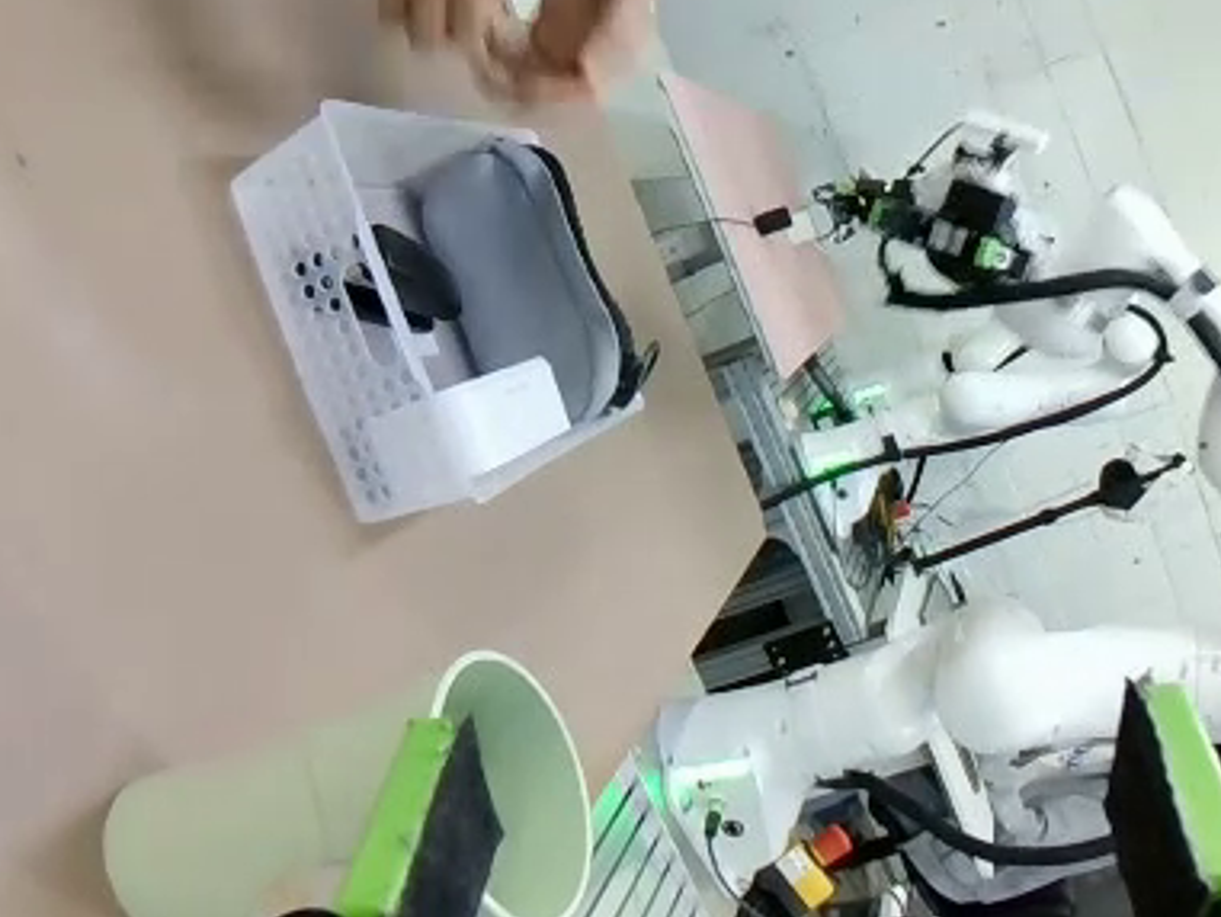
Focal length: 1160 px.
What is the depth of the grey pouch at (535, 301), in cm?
74.9
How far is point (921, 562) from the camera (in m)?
2.529
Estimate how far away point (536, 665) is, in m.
0.691
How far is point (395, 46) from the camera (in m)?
0.804
